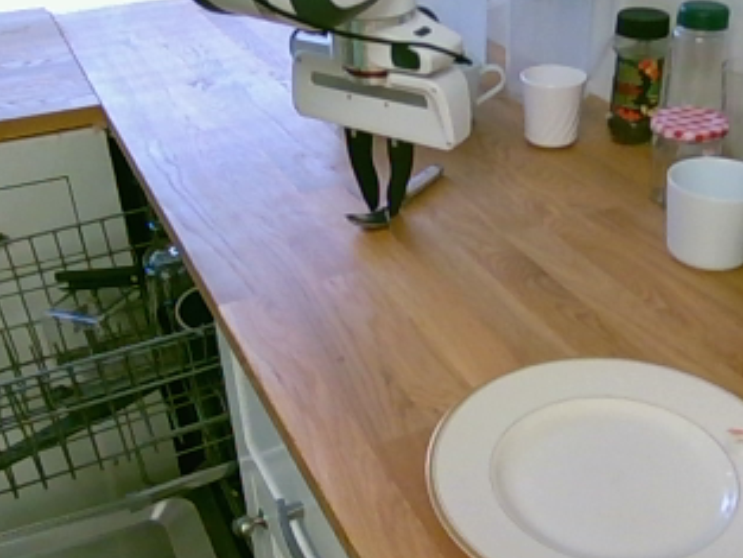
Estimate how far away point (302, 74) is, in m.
0.94
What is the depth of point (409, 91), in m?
0.88
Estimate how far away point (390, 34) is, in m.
0.85
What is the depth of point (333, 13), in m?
0.76
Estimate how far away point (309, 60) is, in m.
0.93
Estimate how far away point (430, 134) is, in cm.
89.1
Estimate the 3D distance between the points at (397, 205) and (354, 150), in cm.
7.3
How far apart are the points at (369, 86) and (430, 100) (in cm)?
7.6
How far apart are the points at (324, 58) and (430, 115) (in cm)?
13.2
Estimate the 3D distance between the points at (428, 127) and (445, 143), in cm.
2.3
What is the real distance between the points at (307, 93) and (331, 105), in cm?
3.1
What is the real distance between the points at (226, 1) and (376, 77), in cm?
15.5
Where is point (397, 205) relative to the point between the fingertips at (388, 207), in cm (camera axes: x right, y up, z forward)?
1.2, -0.1, -2.5
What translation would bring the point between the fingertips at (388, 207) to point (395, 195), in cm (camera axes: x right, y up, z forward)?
1.0, 0.9, -3.0
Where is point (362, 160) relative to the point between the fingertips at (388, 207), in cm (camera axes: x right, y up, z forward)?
-2.5, 4.7, -3.1
